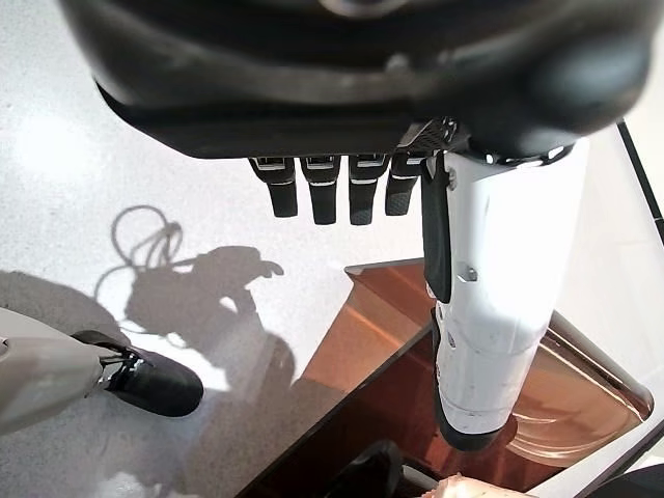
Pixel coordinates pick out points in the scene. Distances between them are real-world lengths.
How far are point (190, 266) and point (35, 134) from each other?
28.1 centimetres

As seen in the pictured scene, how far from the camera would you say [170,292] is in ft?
1.61

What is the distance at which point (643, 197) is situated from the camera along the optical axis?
149.9 cm

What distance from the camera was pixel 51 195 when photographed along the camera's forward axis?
18.13 inches

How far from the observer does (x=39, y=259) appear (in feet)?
1.43

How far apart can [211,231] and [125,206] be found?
12.3 cm

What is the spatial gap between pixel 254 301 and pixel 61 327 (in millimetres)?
244

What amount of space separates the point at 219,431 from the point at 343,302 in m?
0.27

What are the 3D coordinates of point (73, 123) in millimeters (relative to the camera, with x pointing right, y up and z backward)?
(-398, 178, -498)

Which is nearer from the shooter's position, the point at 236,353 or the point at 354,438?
the point at 354,438

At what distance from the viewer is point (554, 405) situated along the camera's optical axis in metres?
0.47

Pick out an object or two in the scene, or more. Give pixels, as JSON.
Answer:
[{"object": "brown box", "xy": [393, 353]}]

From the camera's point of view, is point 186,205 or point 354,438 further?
point 186,205

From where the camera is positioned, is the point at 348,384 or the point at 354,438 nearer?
the point at 354,438

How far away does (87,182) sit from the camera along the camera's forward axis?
1.587 feet

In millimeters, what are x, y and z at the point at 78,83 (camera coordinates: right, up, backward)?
(-407, 249, -519)

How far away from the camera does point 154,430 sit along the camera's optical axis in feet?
1.44

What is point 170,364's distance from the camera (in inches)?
17.61
